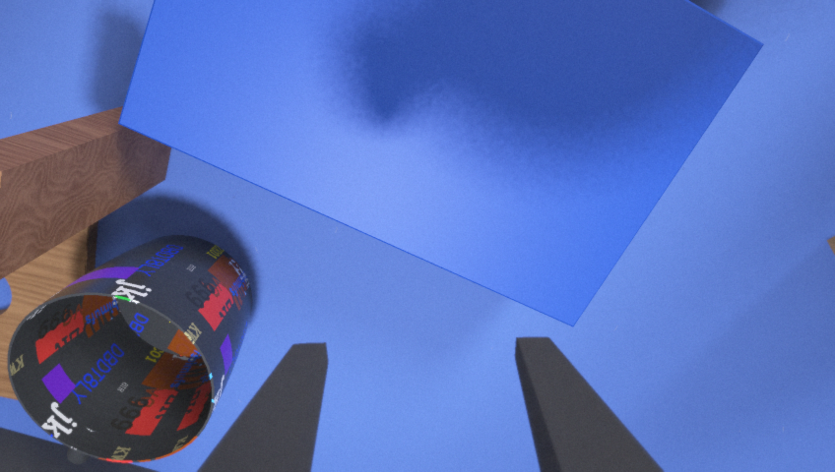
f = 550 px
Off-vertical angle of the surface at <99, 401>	3°
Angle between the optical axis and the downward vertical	21°
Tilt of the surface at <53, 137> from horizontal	90°
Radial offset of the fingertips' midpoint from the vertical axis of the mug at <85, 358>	5.7 inches
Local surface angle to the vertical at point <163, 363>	8°
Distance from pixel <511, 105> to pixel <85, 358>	9.2 inches
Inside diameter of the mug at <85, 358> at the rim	3.2 inches
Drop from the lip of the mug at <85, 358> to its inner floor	2.9 inches
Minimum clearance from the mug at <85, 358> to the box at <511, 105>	2.3 inches
